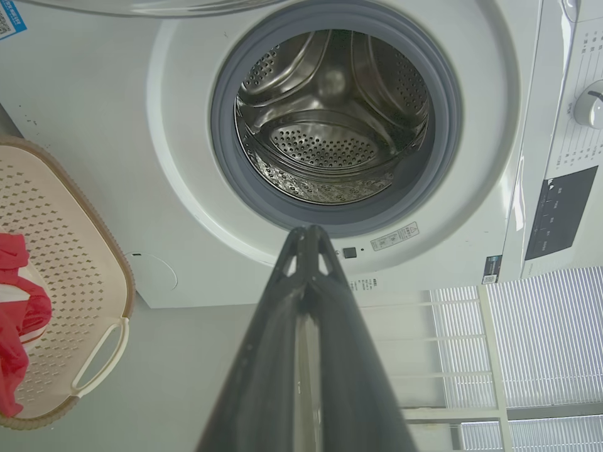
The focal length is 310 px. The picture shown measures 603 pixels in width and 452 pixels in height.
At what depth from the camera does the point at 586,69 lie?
337 millimetres

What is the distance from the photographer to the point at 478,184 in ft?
1.45

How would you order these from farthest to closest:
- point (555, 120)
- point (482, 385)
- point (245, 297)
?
point (482, 385) → point (245, 297) → point (555, 120)

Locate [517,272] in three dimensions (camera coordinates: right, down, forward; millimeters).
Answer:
(381, 83, 525)

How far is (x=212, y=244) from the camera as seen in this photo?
55.8 centimetres

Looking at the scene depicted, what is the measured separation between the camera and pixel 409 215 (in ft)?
1.62

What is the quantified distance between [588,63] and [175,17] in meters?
0.49

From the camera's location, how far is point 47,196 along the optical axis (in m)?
0.42

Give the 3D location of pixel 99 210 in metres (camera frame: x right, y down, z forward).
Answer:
(-0.351, -0.027, 0.542)

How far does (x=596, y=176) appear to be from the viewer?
0.42 m

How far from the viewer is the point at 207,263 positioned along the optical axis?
590 mm

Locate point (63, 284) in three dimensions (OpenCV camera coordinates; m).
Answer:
(-0.383, 0.093, 0.502)

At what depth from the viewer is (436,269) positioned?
1.742ft

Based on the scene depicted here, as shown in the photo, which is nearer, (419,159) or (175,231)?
(419,159)

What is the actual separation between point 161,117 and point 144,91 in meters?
0.04

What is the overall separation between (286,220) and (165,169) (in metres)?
0.20

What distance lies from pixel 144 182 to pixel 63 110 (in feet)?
0.48

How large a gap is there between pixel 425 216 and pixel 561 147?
203mm

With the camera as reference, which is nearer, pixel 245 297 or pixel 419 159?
pixel 419 159

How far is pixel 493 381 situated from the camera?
151.6cm

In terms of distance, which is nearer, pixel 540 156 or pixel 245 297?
pixel 540 156

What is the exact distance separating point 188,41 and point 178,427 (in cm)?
86.3

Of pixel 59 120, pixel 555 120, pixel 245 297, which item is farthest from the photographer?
pixel 245 297
